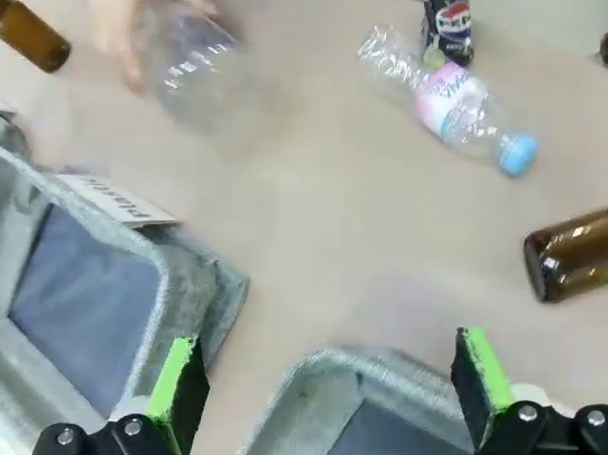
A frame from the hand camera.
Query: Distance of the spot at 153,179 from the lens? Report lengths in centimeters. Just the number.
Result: 45.6
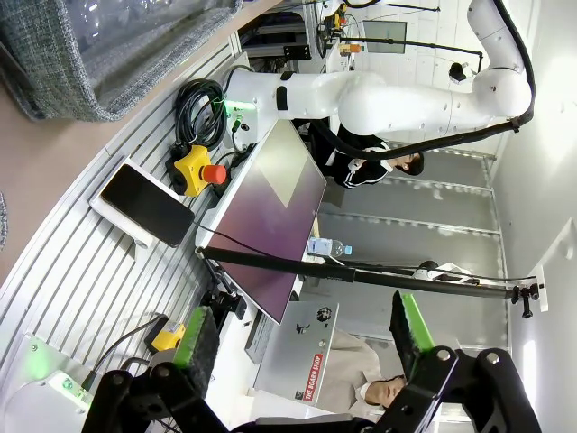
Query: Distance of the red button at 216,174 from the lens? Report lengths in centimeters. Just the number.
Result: 60.3
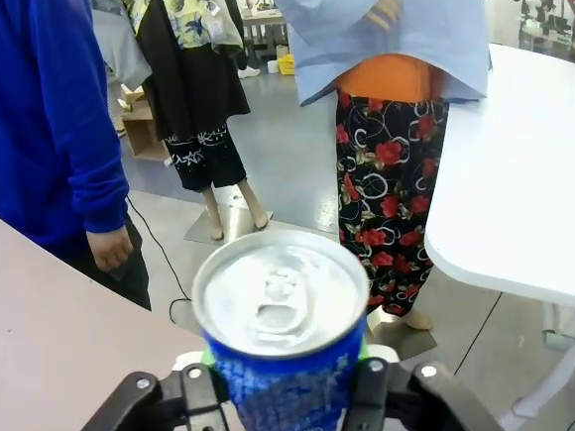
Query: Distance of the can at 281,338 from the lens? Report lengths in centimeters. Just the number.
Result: 8.8
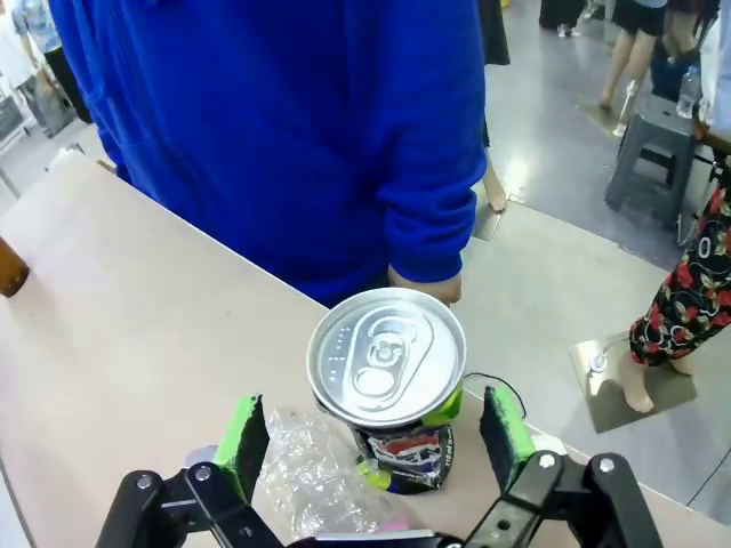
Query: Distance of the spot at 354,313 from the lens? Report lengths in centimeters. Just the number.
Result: 14.2
